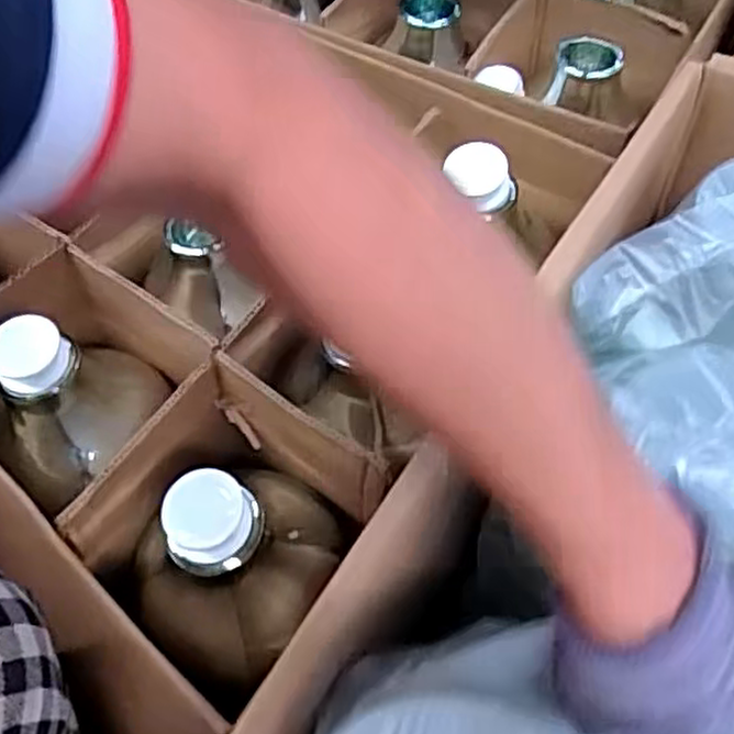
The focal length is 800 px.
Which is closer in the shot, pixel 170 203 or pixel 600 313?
pixel 170 203

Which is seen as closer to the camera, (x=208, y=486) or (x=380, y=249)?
(x=380, y=249)

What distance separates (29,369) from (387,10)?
0.46 m

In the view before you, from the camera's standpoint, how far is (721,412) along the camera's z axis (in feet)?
1.25

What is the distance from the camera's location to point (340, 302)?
242 millimetres

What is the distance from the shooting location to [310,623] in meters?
0.33

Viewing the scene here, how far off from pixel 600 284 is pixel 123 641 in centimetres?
30.5

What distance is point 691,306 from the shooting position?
1.387 ft

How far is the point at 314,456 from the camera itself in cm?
48.2

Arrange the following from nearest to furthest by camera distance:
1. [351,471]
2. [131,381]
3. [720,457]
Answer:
[720,457] → [351,471] → [131,381]

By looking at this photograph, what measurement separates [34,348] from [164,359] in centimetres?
10.3

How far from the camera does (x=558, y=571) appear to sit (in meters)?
0.27

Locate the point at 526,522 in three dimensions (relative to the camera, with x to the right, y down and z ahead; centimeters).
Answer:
(4.9, 4.8, 26.0)

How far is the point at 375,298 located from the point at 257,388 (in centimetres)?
25.6

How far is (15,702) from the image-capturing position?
0.28 metres

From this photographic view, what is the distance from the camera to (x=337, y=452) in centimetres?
46.7

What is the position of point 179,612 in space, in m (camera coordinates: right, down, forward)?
(-0.105, 0.135, 0.456)

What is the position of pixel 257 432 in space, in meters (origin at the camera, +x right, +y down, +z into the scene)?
(-0.071, 0.041, 0.519)

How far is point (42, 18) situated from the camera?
6.65 inches

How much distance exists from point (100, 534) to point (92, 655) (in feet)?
0.22

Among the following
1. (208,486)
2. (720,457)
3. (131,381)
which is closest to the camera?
(720,457)

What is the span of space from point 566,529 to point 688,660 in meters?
0.06
